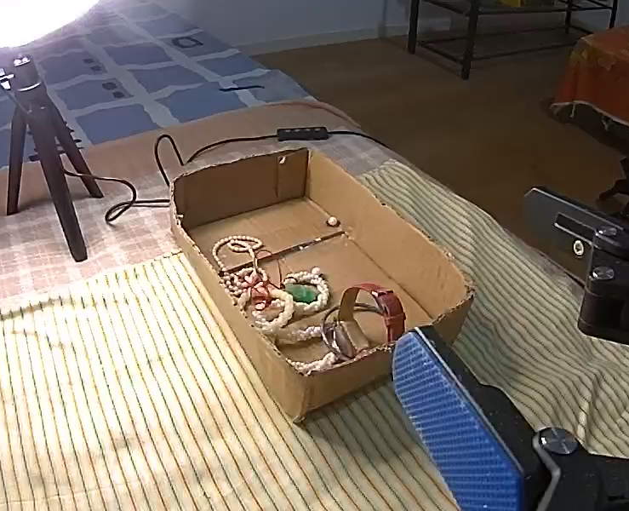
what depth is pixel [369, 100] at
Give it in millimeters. Pixel [369, 100] sits about 1699 millimeters away.
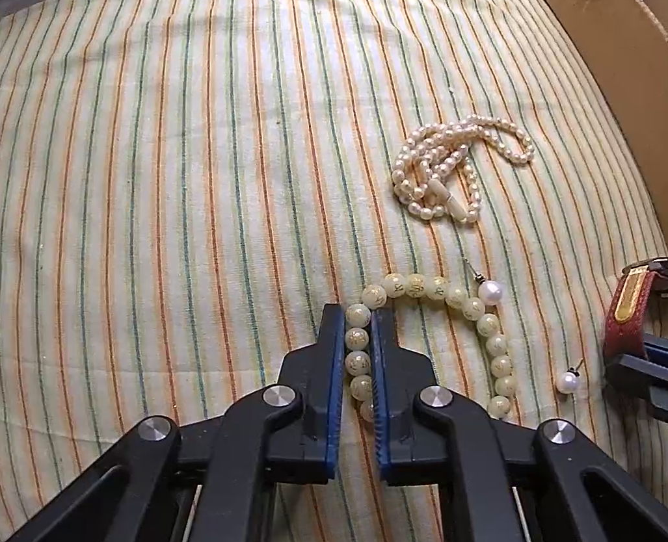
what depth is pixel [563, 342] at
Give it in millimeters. Pixel [563, 342] sits about 137 millimeters away.
